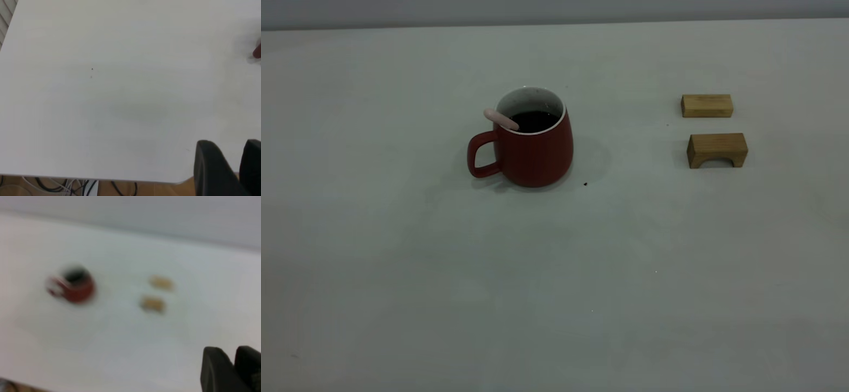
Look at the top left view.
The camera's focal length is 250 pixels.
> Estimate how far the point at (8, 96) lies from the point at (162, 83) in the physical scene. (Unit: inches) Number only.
12.5
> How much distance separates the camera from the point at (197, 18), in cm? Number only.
61.4
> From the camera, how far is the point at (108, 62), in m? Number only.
0.554
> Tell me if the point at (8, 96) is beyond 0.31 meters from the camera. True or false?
True
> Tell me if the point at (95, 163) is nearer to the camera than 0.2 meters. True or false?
False
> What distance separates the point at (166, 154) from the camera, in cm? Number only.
45.7
